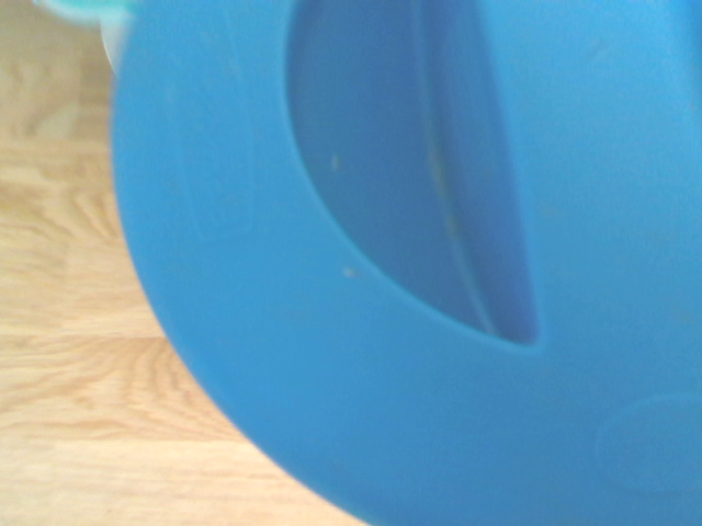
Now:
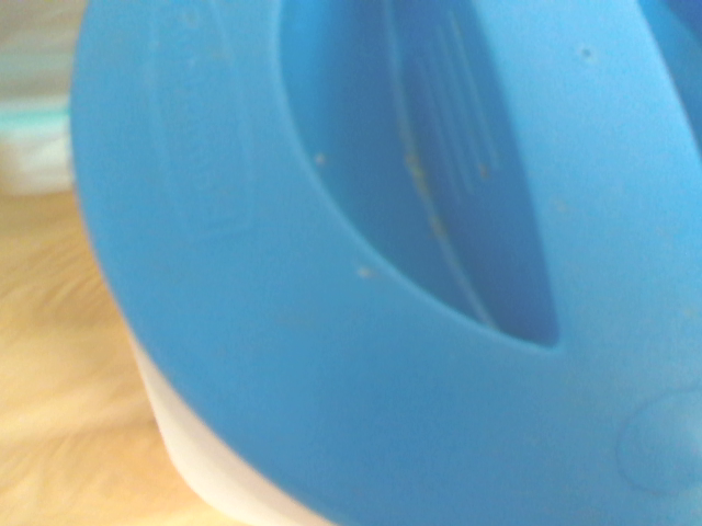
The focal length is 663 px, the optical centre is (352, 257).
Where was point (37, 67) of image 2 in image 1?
out of view
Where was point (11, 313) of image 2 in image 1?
[118, 208]
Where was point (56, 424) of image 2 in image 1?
[147, 326]
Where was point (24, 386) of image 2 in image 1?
[122, 282]
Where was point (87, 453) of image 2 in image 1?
[173, 360]
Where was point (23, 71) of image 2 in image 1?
out of view
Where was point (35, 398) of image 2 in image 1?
[130, 296]
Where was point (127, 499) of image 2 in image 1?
[206, 413]
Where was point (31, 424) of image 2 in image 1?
[123, 322]
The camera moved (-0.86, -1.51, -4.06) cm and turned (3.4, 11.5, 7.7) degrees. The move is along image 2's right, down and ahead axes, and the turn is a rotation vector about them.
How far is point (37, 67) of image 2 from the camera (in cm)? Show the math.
Match in image 1: out of view, so can't triangulate
Depth ~ 38.1 cm
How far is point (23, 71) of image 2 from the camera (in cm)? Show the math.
Match in image 1: out of view, so can't triangulate
Depth ~ 37.7 cm
